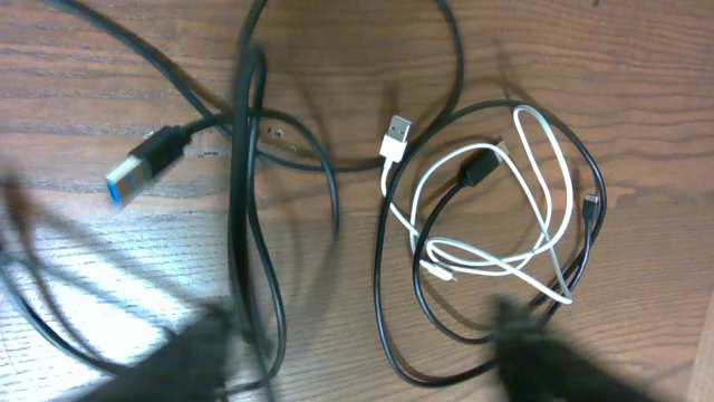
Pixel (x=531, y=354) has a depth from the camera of 0.07 m.
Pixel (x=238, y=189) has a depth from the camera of 0.21 m.
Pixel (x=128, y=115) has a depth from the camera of 0.19 m.
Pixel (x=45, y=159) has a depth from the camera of 0.18 m.
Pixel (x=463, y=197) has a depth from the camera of 0.26 m.
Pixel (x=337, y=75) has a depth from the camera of 0.22 m.
